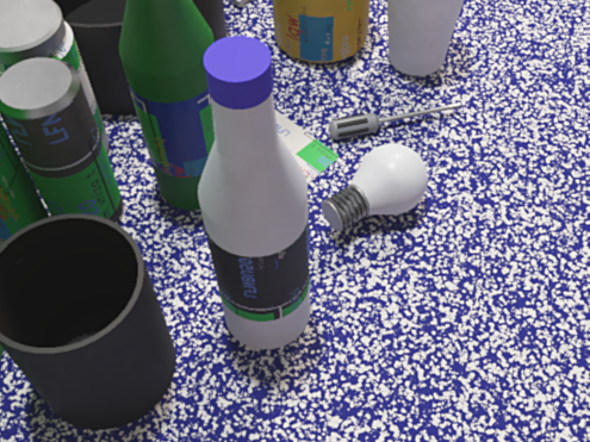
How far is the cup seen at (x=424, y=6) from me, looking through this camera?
approximately 585 millimeters

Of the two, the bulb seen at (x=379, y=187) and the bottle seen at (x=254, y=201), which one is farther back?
the bulb

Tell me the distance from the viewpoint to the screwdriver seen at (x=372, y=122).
approximately 604 millimeters

